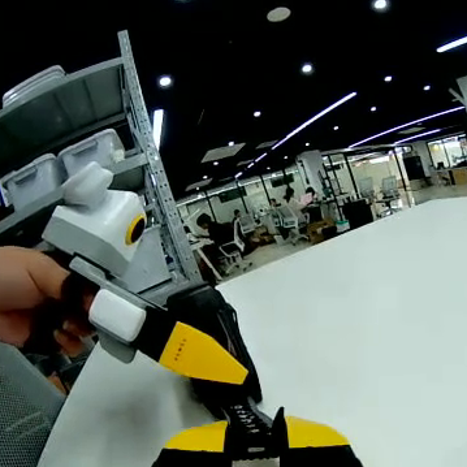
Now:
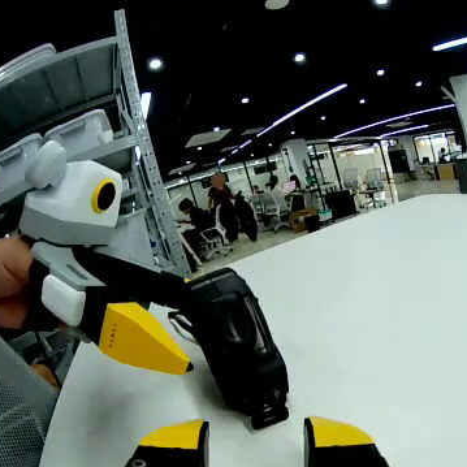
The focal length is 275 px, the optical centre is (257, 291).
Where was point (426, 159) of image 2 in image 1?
[440, 164]
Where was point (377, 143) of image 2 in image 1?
[392, 151]
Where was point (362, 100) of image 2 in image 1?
[373, 108]
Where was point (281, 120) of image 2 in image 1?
[294, 132]
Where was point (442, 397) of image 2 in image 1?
[419, 409]
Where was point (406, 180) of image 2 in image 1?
[422, 186]
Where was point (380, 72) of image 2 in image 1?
[388, 78]
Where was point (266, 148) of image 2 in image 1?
[281, 161]
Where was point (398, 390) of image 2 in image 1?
[373, 401]
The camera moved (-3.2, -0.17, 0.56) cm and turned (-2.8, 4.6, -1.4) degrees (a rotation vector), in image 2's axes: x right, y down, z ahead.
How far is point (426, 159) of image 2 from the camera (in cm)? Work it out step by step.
In image 1: (440, 164)
Lens distortion: too large to triangulate
Estimated depth ≈ 449.1 cm
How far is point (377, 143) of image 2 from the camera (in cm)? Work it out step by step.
In image 1: (392, 151)
Lens distortion: too large to triangulate
Estimated depth ≈ 474.2 cm
